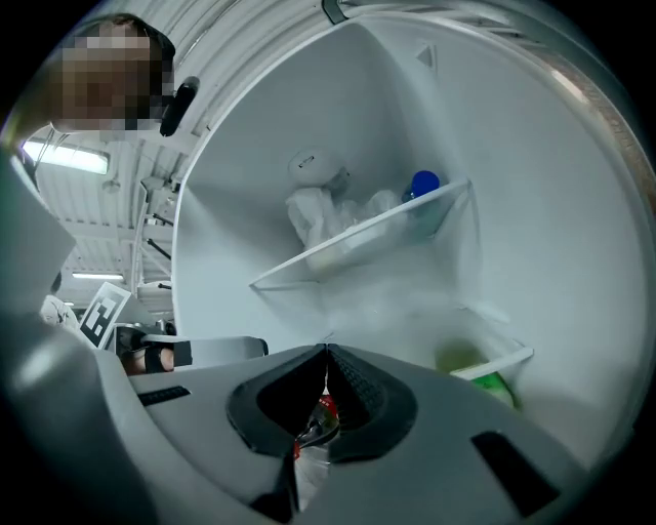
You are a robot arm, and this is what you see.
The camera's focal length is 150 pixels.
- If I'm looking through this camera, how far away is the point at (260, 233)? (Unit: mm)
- roughly 396 mm
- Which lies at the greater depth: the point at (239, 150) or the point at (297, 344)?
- the point at (297, 344)
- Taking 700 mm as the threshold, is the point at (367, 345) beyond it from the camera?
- no
